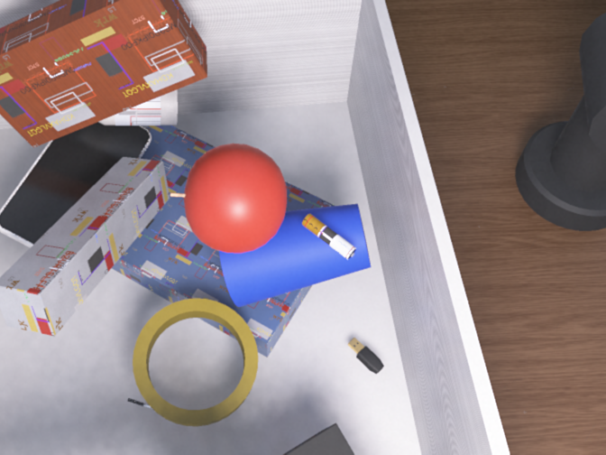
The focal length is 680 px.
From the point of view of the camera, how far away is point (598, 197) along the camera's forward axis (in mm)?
643

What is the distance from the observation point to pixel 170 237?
599 mm

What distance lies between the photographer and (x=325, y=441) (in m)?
0.454

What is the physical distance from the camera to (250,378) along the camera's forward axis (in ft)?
1.713

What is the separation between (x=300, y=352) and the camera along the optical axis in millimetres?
586

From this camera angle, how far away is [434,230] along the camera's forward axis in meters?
0.459

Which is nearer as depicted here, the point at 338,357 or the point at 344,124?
the point at 338,357

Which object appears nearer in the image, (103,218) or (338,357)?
(103,218)

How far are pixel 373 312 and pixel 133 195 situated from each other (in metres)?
0.233

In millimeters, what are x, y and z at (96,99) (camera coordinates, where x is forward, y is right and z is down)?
(546, -168, -104)

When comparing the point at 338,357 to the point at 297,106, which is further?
the point at 297,106

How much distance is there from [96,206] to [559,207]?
0.416 metres

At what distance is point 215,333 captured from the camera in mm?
592

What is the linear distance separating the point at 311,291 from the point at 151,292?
0.145 m

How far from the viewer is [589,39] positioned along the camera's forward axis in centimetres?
57.5

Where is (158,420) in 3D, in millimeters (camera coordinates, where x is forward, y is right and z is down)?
(551, -118, 157)

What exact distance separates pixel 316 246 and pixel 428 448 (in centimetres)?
17.6
